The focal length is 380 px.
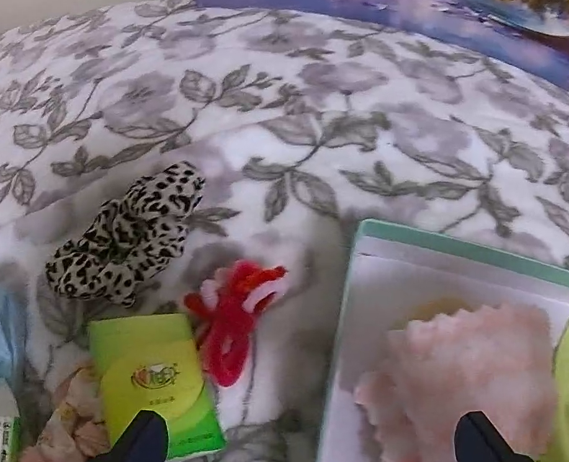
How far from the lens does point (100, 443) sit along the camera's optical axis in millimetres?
132

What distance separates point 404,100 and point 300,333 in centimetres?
19.8

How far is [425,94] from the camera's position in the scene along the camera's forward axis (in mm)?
279

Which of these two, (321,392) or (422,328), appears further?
(321,392)

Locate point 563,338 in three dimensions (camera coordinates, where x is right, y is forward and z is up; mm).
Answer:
(163, 173, -54)

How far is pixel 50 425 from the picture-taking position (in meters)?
0.132

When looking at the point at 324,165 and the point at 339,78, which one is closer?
the point at 324,165

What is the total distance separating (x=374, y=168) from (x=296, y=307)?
4.11 inches

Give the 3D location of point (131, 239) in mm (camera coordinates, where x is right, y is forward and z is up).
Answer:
(-76, 180, -2)

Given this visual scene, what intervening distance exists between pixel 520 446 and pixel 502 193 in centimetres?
17.6

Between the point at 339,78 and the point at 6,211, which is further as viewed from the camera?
the point at 339,78

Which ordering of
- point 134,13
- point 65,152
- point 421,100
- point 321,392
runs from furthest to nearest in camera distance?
1. point 134,13
2. point 421,100
3. point 65,152
4. point 321,392

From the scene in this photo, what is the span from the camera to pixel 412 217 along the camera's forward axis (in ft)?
0.703

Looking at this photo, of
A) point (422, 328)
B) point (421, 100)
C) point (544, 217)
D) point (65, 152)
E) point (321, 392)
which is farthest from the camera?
point (421, 100)

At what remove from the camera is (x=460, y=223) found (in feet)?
0.703

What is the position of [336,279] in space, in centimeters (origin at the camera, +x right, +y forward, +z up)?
(2.7, 19.4, -2.5)

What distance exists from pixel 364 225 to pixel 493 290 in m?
0.085

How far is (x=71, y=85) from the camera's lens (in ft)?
0.966

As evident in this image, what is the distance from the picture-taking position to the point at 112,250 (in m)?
0.181

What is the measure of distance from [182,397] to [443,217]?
175mm

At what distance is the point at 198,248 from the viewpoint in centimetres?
20.4

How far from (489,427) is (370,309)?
102 mm

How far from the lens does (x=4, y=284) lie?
192 mm
